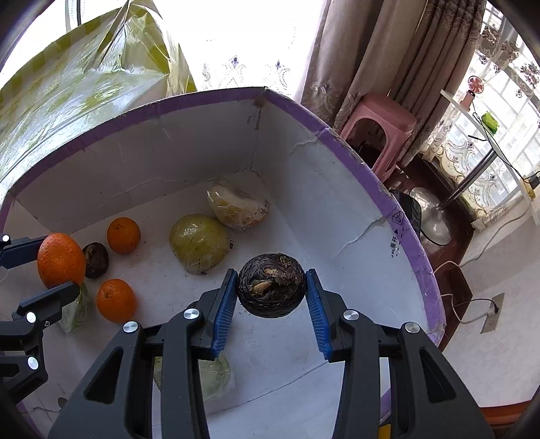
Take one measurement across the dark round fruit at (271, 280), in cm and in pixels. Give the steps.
Actual size ≈ 3.7 cm
Edges: (271, 253), (271, 317)
Apparent size = 317 - 253 = 64 px
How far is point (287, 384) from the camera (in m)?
0.147
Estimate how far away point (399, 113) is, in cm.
74.2
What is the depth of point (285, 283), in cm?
10.7
